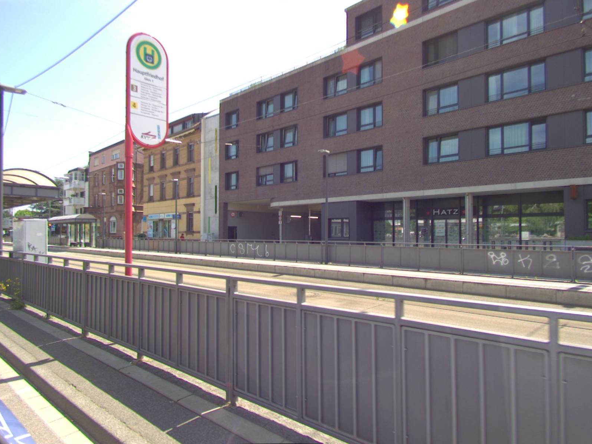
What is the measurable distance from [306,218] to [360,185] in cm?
1171

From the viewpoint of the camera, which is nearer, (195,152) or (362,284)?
(362,284)

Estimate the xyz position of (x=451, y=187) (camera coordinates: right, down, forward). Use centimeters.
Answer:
(899, -195, 2160)

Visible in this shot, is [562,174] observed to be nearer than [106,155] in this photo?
Yes

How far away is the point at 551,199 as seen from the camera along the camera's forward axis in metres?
20.2

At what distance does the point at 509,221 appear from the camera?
21.6 metres

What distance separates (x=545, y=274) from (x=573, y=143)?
10974 mm

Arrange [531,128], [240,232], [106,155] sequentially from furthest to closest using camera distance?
[106,155] → [240,232] → [531,128]

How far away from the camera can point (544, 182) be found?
18.6 m

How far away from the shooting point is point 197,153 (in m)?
39.5

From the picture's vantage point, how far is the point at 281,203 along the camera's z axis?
101ft

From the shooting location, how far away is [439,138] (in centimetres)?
2257

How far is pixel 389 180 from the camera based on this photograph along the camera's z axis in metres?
24.2

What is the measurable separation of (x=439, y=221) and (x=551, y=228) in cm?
603

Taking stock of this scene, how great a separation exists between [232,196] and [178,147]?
467 inches

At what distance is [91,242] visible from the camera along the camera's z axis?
111 feet

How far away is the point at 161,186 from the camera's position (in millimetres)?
44908

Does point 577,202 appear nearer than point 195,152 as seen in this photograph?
Yes

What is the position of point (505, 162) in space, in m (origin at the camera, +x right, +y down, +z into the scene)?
(11.06, -3.03, 19.82)

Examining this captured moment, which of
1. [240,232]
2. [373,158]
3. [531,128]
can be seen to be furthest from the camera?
[240,232]

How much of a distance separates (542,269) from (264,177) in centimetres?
2457

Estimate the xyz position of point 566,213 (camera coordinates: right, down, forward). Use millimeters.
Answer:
(12965, -407, 18117)

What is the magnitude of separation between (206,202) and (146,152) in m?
15.1
